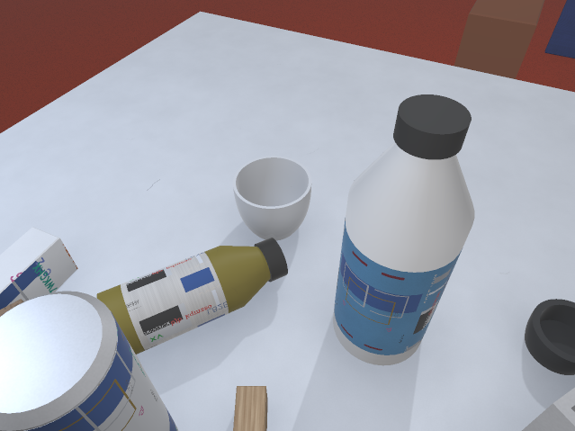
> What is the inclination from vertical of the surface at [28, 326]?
90 deg
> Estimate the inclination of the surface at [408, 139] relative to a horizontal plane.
90 deg
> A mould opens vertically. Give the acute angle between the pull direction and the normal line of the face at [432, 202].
62 deg
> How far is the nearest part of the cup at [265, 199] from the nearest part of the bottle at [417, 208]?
6.0cm
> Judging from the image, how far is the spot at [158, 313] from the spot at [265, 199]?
15.0cm
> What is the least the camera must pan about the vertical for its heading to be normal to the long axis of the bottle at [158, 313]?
28 deg
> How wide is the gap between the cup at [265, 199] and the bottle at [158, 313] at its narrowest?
1.2cm
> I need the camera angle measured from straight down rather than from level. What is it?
44 deg
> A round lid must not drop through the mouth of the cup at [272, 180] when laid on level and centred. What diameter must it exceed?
5.7cm
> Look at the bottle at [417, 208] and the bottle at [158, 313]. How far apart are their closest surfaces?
3.8cm
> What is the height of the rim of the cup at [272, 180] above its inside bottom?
4.7cm
